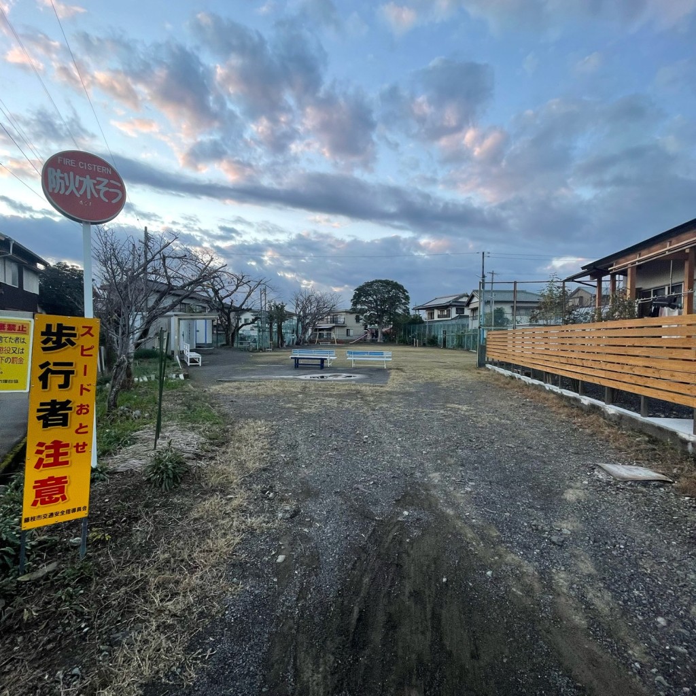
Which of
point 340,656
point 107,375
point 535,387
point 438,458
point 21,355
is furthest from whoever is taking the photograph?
point 107,375

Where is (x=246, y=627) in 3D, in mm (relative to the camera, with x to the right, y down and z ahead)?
(-536, 1473, 1904)

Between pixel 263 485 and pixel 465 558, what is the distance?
1.97m

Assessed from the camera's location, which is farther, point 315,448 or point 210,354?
point 210,354

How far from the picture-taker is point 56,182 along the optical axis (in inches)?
123

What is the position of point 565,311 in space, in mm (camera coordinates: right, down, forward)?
(6087, -1016, 10078)

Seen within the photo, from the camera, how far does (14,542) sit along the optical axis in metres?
2.35

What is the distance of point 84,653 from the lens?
173cm

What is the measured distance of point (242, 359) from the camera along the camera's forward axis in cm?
1902

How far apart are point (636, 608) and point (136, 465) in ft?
13.8

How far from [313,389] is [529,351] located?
5.78m

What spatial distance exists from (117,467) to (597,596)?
4.10m

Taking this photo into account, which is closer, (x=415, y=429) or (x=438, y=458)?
(x=438, y=458)

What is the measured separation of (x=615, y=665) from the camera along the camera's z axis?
5.55 ft

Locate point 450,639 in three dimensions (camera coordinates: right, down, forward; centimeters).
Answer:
(52, 149, 184)

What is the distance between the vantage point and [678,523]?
285cm

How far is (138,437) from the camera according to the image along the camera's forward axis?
4637 mm

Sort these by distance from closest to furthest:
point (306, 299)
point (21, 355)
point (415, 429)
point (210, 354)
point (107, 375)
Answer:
point (21, 355), point (415, 429), point (107, 375), point (210, 354), point (306, 299)

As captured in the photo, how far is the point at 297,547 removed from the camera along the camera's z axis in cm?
258

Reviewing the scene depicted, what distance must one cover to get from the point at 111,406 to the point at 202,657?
5.01 metres

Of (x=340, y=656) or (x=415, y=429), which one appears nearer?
(x=340, y=656)

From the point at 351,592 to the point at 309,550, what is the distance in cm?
49

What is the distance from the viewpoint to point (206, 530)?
2.73 metres
